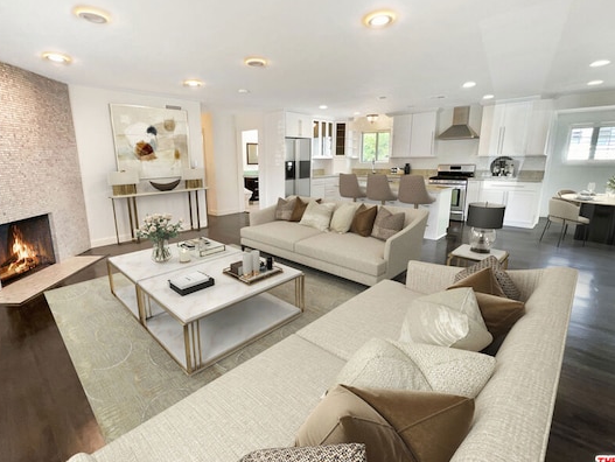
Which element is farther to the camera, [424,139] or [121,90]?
[424,139]

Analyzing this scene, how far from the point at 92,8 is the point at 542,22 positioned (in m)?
3.32

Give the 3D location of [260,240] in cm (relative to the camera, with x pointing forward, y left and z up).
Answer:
(391, 64, -12)

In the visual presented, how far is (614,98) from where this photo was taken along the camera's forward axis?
217 inches

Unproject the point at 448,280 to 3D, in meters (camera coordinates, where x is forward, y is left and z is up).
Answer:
(2.12, -0.93, -0.33)

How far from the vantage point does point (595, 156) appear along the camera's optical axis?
6294mm

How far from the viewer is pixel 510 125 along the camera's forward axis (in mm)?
5997

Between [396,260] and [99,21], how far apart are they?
323 cm

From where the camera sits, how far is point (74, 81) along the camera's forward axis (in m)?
3.60

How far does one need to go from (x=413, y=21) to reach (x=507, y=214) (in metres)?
5.04

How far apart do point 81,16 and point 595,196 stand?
23.0 feet

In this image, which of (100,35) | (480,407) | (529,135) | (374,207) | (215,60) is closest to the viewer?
(480,407)

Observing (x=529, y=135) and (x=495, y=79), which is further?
(x=529, y=135)

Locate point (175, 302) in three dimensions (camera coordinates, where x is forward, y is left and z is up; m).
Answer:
(2.00, 0.93, -0.49)

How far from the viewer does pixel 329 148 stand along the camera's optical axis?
7.79 meters

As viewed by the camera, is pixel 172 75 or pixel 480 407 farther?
pixel 172 75

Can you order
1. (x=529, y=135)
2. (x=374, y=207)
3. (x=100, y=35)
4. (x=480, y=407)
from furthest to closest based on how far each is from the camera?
(x=529, y=135) → (x=374, y=207) → (x=100, y=35) → (x=480, y=407)

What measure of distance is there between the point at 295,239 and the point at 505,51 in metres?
2.86

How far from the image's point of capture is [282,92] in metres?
4.57

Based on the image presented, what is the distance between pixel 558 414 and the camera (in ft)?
5.80

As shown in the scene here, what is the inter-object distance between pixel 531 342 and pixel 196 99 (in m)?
5.44

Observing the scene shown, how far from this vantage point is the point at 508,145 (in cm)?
607

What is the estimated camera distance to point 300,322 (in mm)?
2528
